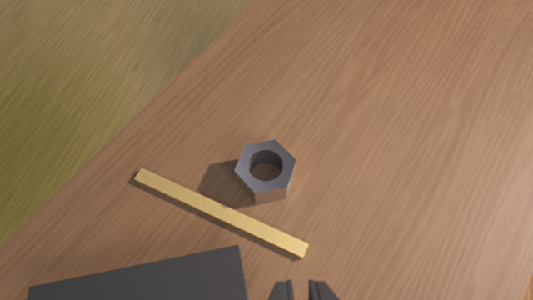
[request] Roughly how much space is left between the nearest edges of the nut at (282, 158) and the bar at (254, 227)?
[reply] ~0.5 inches
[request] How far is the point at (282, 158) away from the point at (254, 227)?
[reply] ~2.0 inches
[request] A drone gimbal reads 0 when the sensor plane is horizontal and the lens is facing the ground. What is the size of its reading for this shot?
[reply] ~29 deg
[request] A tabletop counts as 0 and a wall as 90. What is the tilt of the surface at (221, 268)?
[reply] ~0 deg
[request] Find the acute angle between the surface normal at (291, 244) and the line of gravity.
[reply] ~0 deg
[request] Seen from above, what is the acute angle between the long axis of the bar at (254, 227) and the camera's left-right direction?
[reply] ~25 deg
